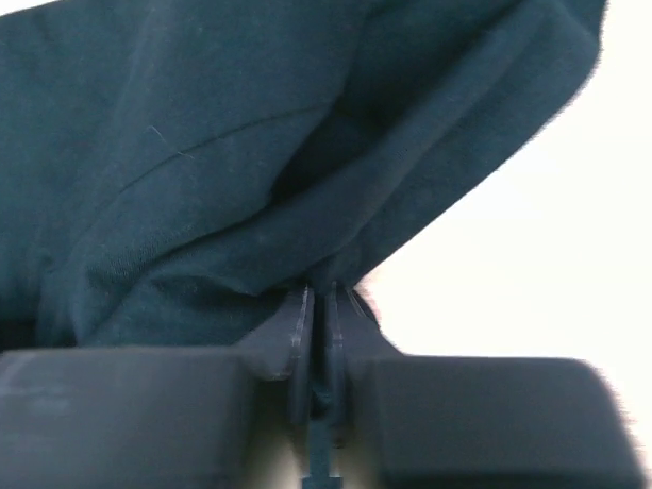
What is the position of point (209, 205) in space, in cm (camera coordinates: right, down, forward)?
(-3.6, -1.2, 12.9)

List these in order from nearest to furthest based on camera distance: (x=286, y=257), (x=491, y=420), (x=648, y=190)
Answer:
(x=491, y=420), (x=286, y=257), (x=648, y=190)

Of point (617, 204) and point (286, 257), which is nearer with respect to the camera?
point (286, 257)

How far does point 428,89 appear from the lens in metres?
0.131

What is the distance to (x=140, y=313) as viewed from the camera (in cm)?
14.0

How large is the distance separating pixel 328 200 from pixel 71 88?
120mm

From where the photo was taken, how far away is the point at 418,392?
3.4 centimetres

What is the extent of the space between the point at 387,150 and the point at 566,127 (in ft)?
0.237

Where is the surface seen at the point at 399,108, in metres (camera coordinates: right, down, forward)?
(0.024, -0.044, 0.135)

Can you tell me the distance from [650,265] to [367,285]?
109 mm

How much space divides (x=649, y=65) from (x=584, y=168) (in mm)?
39

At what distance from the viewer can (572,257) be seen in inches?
6.36

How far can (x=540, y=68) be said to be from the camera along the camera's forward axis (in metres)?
0.128

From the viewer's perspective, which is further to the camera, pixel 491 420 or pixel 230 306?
pixel 230 306

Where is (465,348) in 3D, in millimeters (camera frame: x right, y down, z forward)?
(59, 44, 177)

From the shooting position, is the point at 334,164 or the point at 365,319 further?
the point at 334,164

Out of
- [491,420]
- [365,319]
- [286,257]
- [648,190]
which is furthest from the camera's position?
[648,190]

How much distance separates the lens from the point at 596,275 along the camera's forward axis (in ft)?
0.531

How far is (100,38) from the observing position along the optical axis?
162 mm

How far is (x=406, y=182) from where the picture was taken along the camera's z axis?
0.464 ft

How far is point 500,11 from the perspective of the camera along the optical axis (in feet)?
0.404

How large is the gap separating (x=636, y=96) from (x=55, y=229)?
9.16 inches

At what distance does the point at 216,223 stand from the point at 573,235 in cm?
13.3
